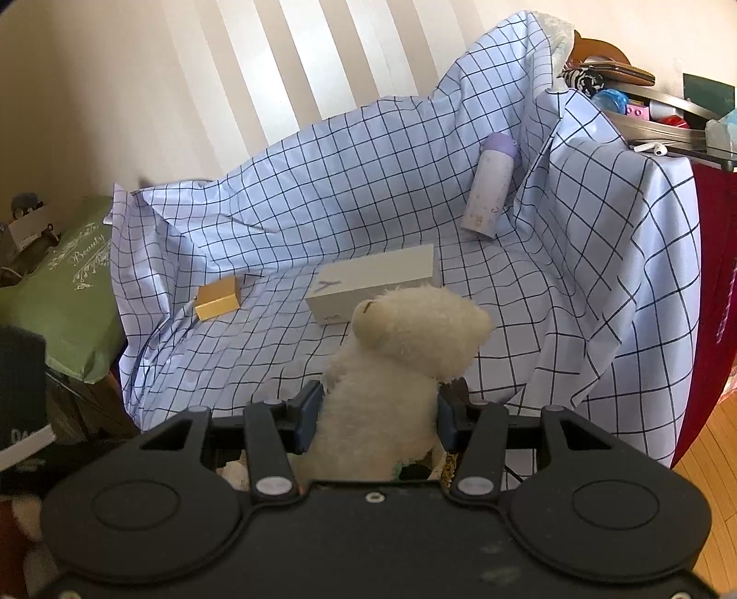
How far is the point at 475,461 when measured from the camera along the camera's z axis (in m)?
0.064

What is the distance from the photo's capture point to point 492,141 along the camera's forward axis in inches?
19.77

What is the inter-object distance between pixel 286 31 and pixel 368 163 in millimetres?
334

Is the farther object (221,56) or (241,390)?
(221,56)

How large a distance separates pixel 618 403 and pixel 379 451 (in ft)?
0.957

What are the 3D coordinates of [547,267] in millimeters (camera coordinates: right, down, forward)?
(226, -48, 417)

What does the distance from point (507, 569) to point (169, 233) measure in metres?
0.763

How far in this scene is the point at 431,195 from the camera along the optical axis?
0.594m

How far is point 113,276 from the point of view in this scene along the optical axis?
469 millimetres

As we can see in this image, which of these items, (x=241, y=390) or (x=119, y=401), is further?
(x=119, y=401)

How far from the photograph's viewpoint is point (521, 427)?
0.269ft

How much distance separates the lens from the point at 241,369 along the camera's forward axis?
437 millimetres

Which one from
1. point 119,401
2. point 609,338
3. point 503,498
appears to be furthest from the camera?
point 119,401

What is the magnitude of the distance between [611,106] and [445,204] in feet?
1.125

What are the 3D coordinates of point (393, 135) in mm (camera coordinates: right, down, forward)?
(29, -297, 560)

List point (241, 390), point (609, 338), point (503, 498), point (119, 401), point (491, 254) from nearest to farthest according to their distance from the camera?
point (503, 498)
point (609, 338)
point (241, 390)
point (491, 254)
point (119, 401)

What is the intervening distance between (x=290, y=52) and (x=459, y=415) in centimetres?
70.7

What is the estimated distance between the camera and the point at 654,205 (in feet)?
0.682

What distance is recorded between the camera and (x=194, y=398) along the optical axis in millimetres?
420

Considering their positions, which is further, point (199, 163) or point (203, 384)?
point (199, 163)

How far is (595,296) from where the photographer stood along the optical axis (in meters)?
0.299

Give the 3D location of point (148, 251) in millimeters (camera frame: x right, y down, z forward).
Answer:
(-437, -98, 549)

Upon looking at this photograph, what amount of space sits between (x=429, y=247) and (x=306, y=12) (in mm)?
532
